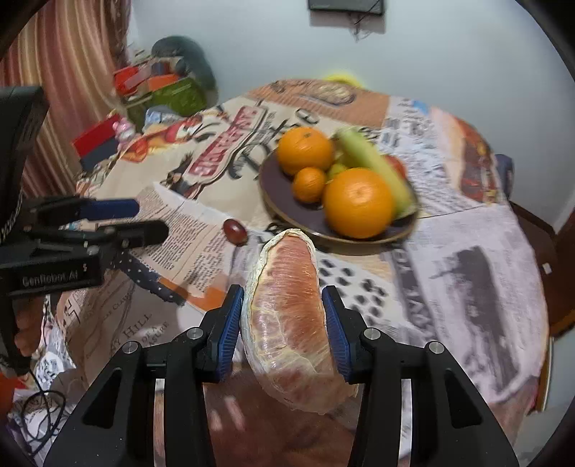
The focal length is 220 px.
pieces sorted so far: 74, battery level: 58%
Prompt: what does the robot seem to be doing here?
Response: it seems to be handling a peeled piece of fruit with its gripper, near a plate of fruit.

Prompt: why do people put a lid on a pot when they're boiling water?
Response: a lid keeps the heat in, so the water boils faster.

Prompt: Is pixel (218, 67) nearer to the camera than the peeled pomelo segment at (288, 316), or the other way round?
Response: the peeled pomelo segment at (288, 316)

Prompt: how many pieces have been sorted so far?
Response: 74 pieces have been sorted so far.

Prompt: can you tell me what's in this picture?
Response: a black gripper is at a peeled, pale pink piece of fruit on a patterned tablecloth, with a dark plate of oranges and a banana behind it and another black gripper at the left.

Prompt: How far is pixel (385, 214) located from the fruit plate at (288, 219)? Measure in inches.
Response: 3.3 inches

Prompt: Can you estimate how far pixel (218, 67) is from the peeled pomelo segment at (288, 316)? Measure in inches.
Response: 65.0 inches

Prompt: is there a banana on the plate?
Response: yes, there's a yellow-green banana on the plate with the other fruit.

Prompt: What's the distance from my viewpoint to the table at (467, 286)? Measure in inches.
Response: 6.4 inches

